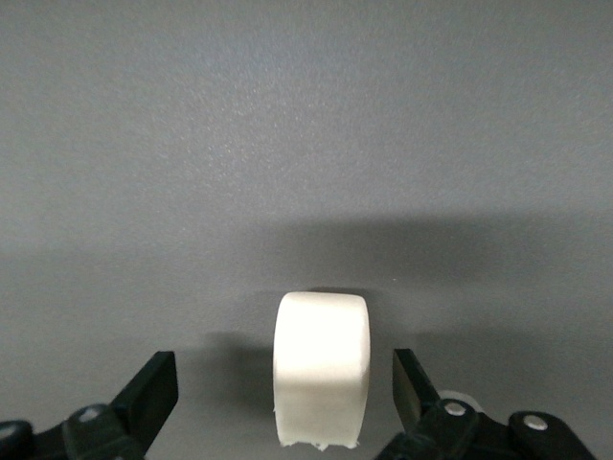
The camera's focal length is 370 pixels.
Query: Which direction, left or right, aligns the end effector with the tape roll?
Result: Should be right.
